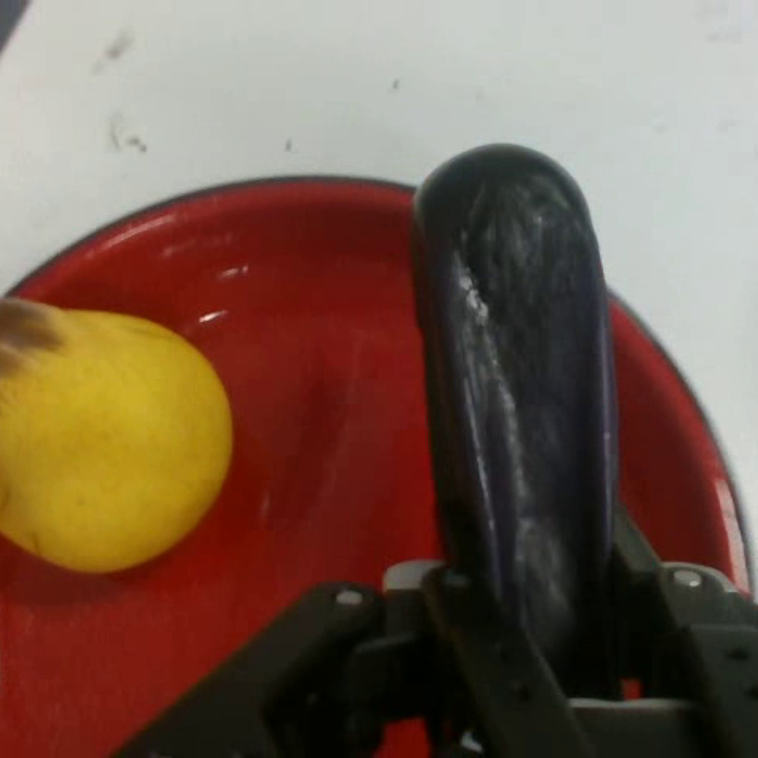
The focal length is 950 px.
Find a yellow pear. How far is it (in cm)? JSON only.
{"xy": [92, 435], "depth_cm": 25.6}
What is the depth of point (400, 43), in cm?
36.0
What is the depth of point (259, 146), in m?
0.35
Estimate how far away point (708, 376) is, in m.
0.31
